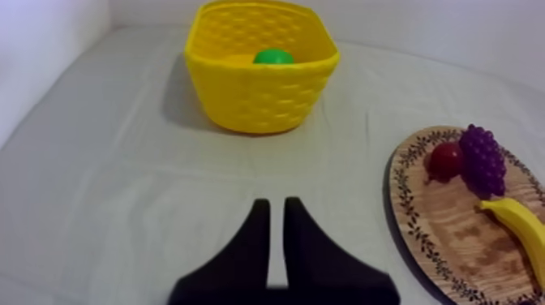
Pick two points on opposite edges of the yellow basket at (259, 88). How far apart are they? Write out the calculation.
True span ~ 18.1 cm
Edges: (186, 67), (336, 67)
Span in the image = 336 - 186 = 150 px
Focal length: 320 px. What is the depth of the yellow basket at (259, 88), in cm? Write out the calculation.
Depth = focal length * true span / span in the image = 320 * 18.1 / 150 = 38.6 cm
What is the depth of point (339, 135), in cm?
45.9
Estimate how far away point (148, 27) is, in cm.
70.3
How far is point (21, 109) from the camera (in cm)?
42.4
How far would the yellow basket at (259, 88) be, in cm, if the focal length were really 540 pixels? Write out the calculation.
Depth = focal length * true span / span in the image = 540 * 18.1 / 150 = 65.2 cm
